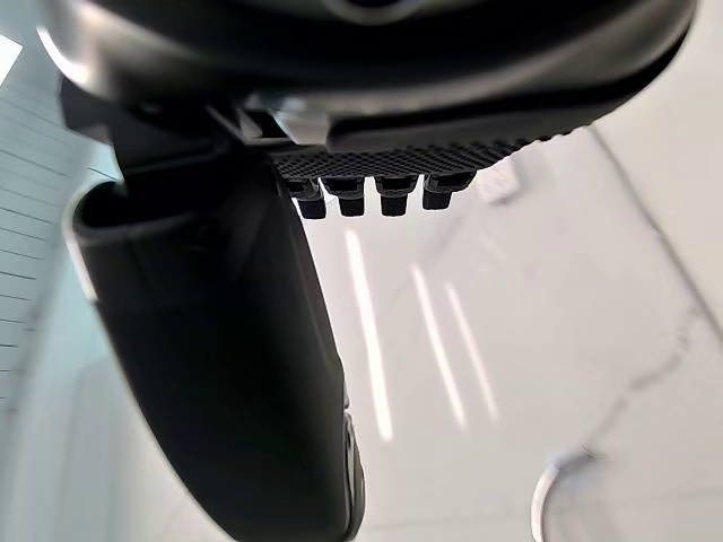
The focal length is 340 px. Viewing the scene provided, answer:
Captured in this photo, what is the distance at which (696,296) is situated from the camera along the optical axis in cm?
49.9

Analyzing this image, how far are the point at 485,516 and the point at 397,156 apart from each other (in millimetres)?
698

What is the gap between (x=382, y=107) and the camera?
0.05 m

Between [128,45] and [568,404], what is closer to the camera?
[128,45]

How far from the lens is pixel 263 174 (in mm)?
57

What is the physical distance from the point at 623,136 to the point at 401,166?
703mm

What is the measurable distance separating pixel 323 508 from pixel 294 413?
22mm

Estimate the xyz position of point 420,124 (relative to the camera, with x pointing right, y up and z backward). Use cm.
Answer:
(0.9, 2.5, -5.6)

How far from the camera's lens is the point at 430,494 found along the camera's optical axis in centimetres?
64.7

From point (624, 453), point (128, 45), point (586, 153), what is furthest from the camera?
point (586, 153)

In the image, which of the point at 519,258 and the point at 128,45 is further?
the point at 519,258

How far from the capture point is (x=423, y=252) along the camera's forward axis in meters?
0.82

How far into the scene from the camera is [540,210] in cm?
67.6

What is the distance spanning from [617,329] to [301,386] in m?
0.64

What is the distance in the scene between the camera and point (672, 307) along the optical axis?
512 millimetres

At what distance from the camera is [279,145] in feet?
0.21

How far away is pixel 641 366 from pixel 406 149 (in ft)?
2.06

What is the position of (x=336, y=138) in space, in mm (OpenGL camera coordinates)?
(-5, 24, -59)

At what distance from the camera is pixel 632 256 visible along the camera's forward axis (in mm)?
562

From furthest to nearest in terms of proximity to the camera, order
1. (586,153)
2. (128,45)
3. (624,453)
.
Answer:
(586,153) → (624,453) → (128,45)

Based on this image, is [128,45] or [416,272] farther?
[416,272]

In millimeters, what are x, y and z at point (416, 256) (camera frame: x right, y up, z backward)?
(119, 46, -827)
